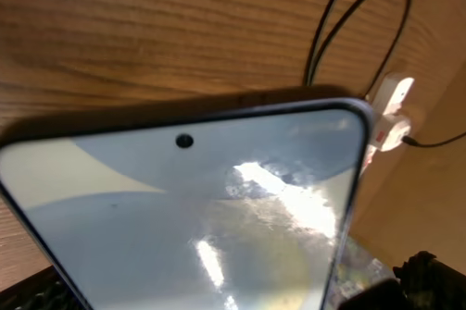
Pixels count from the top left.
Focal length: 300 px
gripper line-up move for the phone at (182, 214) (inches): 0.5 left, then 1.3 up
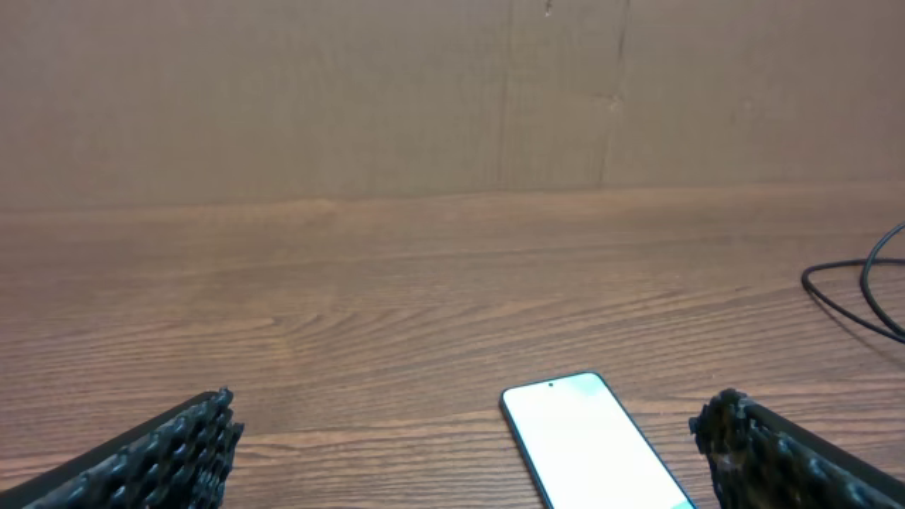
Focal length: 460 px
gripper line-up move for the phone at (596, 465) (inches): 3.3 right, then 6.1 down
